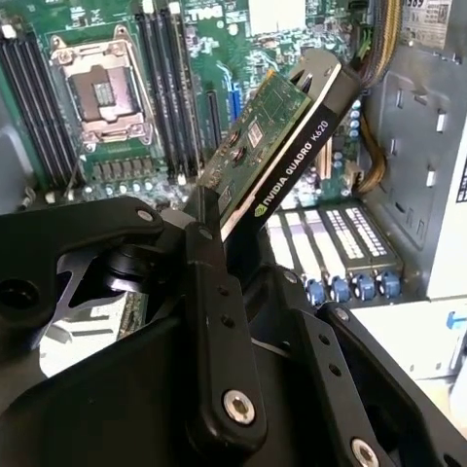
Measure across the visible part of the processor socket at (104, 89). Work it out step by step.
Actual span ≈ 6.5 cm
Edge pixels: (72, 98), (141, 80)
Span in pixels = √((141 - 72)² + (98 - 80)²) = 71 px
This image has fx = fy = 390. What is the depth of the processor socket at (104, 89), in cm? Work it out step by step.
Distance = focal length · actual span / span in pixels = 390 · 6.5 / 71 = 35.7 cm
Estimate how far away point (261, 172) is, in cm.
13.2
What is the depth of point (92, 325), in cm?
31.5
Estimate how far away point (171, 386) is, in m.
0.07
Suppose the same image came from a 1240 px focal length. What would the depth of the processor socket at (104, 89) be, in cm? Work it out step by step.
Distance = focal length · actual span / span in pixels = 1240 · 6.5 / 71 = 113.5 cm
